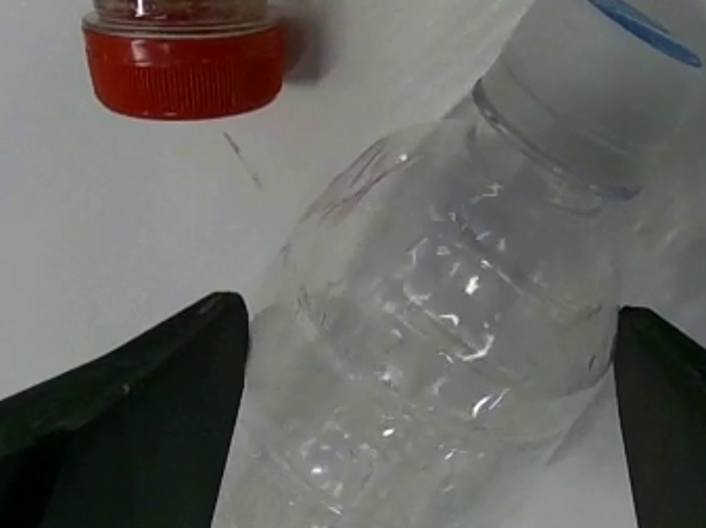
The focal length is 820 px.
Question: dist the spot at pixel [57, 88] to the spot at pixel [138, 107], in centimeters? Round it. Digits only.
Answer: 8

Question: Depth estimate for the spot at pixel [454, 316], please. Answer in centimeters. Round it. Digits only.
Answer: 14

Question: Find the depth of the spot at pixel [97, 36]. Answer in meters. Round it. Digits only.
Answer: 0.17

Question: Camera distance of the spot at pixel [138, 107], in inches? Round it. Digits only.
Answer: 7

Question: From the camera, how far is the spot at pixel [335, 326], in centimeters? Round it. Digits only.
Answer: 15

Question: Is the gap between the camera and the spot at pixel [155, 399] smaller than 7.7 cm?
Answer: No

